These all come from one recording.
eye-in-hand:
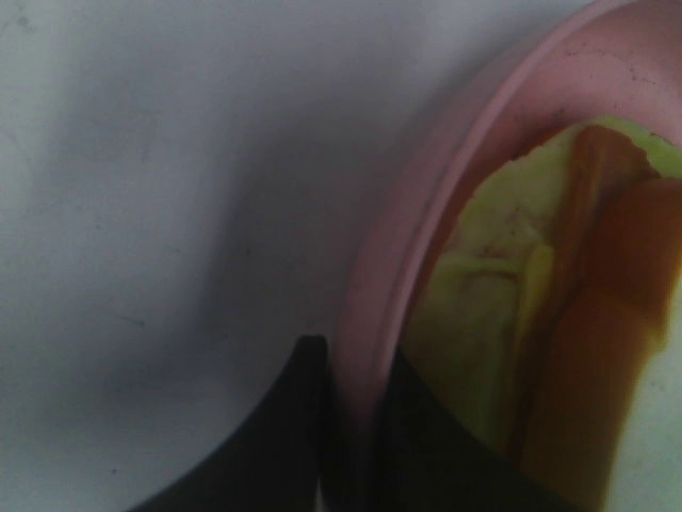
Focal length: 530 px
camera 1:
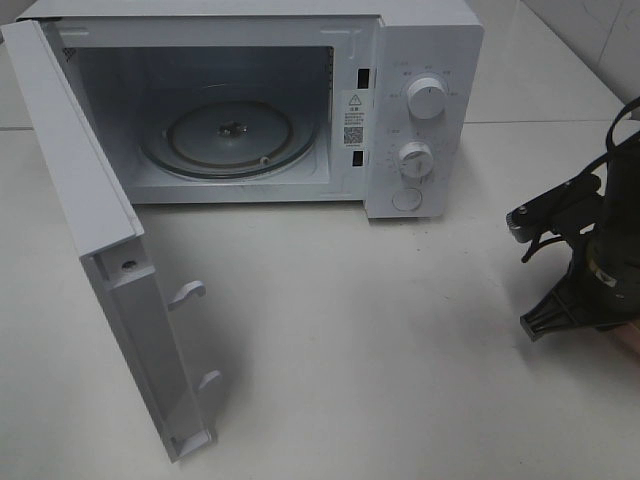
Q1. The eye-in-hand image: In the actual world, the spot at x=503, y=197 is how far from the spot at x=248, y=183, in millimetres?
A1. approx. 63 mm

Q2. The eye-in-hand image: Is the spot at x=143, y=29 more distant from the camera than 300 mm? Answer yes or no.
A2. no

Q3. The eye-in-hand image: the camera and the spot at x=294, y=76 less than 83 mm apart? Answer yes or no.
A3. no

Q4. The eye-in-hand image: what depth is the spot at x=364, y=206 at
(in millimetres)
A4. approx. 147 mm

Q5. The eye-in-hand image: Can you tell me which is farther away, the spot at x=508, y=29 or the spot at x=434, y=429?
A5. the spot at x=508, y=29

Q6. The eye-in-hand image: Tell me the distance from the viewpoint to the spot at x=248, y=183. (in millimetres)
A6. approx. 136 mm

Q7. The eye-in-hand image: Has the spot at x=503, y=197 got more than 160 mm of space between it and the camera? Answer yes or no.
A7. no

